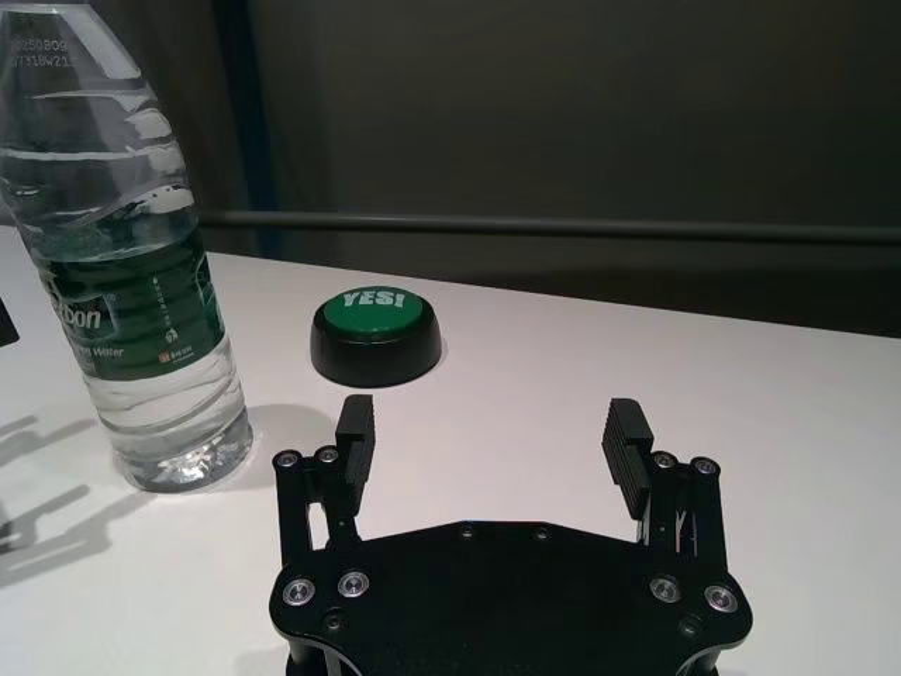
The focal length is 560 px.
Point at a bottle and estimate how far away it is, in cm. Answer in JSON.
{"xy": [95, 190], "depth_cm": 20.3}
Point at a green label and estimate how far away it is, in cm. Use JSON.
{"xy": [138, 316], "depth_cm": 22.6}
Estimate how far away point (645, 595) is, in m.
0.100
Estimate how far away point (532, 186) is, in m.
0.879
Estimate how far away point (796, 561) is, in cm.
23.8
